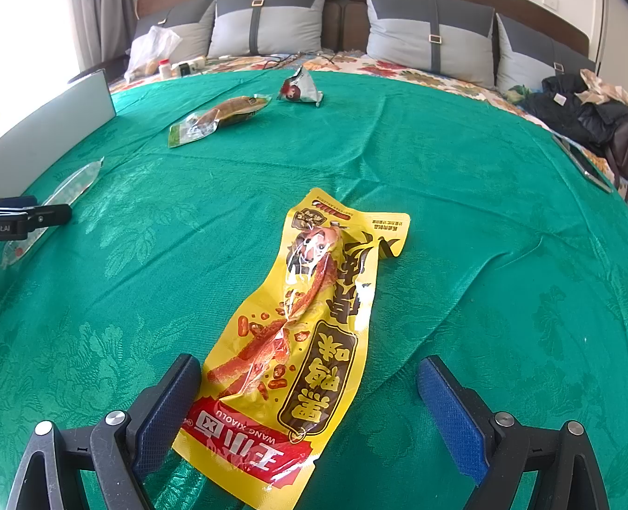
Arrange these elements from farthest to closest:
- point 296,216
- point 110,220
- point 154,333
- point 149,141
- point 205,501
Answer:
1. point 149,141
2. point 110,220
3. point 296,216
4. point 154,333
5. point 205,501

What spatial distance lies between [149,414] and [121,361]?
65 mm

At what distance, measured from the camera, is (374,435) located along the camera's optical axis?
9.3 centimetres

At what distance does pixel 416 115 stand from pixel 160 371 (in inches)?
14.36

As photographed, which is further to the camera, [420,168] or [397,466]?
[420,168]

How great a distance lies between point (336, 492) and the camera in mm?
78

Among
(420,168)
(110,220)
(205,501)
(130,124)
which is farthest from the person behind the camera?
(130,124)

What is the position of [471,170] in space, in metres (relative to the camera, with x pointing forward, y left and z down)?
(0.227, -0.144, -0.080)

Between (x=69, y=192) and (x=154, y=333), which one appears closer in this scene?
(x=154, y=333)

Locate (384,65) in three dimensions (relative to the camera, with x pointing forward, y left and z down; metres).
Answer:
(0.900, -0.270, -0.727)

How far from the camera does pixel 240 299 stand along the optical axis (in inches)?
5.33

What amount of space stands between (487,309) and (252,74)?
54.8cm

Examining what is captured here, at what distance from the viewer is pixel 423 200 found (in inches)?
7.47

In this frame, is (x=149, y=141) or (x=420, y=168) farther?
(x=149, y=141)

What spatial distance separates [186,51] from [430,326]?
1.589m

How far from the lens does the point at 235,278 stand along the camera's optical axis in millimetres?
144

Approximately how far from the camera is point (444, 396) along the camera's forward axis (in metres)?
0.082

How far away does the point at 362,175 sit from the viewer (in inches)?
8.20

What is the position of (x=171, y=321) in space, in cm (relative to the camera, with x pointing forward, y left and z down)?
(12.6, 7.0, 3.2)

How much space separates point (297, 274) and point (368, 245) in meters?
0.037

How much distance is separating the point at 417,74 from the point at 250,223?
3.375 ft

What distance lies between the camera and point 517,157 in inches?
10.38

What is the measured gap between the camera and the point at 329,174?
208 mm
